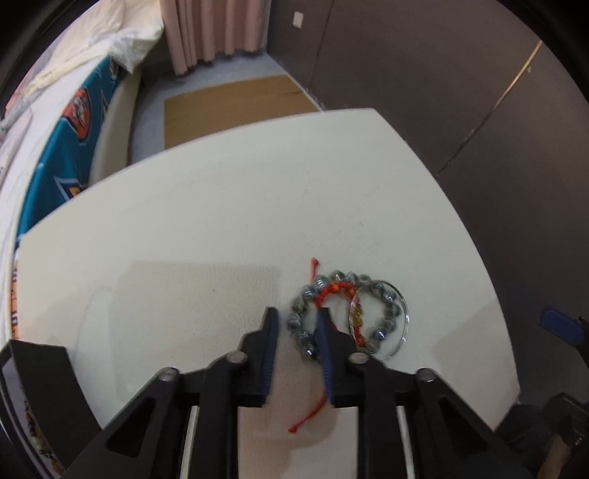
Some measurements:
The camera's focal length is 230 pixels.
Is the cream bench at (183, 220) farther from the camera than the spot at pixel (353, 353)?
Yes.
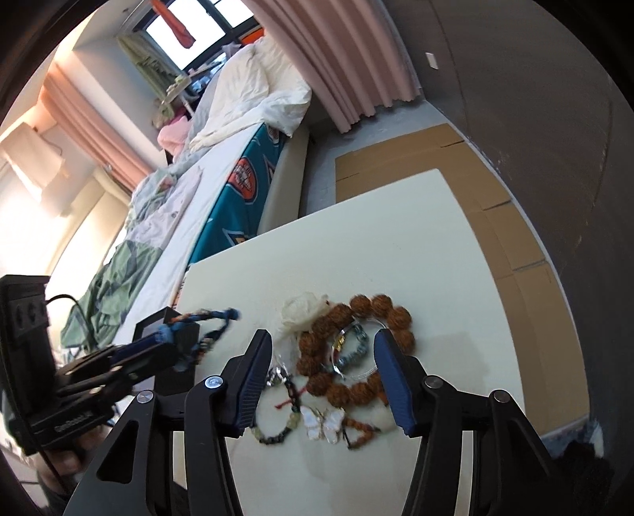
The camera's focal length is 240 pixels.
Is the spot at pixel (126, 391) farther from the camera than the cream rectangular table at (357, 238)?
No.
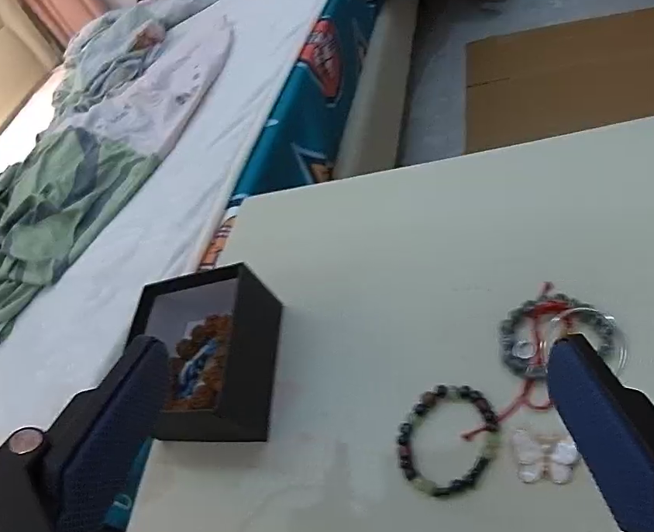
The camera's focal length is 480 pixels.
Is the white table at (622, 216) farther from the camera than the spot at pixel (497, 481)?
Yes.
